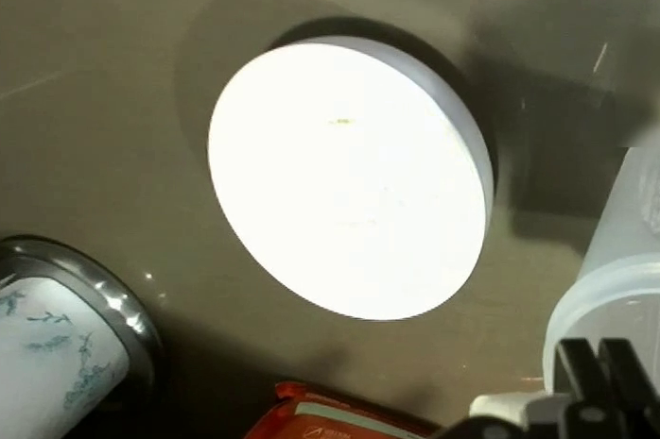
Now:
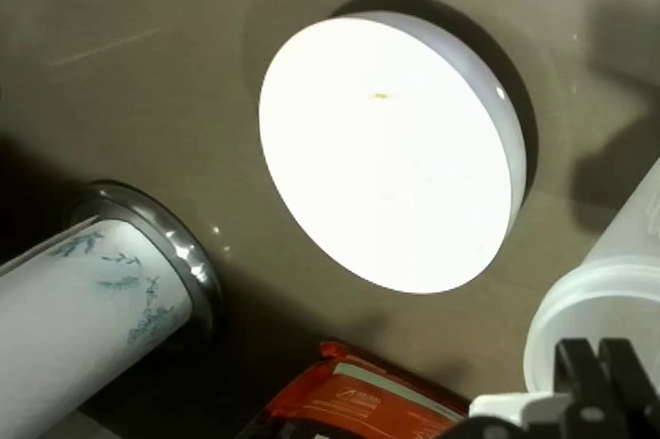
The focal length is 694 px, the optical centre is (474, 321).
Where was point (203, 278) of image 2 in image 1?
[141, 329]
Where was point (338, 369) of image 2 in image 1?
[299, 409]
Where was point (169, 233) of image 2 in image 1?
[99, 285]
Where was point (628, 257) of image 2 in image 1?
[638, 257]
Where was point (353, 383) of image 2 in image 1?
[318, 422]
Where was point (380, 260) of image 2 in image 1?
[348, 289]
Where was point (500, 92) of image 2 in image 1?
[463, 107]
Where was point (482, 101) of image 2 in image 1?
[449, 116]
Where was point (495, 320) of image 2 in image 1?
[461, 340]
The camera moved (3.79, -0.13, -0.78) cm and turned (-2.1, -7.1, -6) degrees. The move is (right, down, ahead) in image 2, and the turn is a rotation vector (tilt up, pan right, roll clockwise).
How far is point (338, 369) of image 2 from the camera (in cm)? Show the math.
Match in image 1: (299, 409)
Lens distortion: small
With the camera's turn undone = (299, 409) rotated by (2.1, 7.1, 6) degrees = (382, 368)
Disparity in x = 382 - 338 = 44 px
Pixels from centre = 382 - 474 = -92 px
Depth = (focal length * move right - pixels from centre * move ahead) / disparity = (694 * 3.79 - (-92) * (-0.78)) / 44 = (2630.26 - 71.76) / 44 = 2558.5 / 44 = 58.1 cm
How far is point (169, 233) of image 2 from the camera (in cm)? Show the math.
Match in image 1: (99, 285)
Lens distortion: small
With the camera's turn undone = (99, 285) rotated by (2.1, 7.1, 6) degrees = (209, 229)
Disparity in x = 209 - 169 = 40 px
Pixels from centre = 209 - 474 = -265 px
Depth = (focal length * move right - pixels from centre * move ahead) / disparity = (694 * 3.79 - (-265) * (-0.78)) / 40 = (2630.26 - 206.7) / 40 = 2423.56 / 40 = 60.6 cm
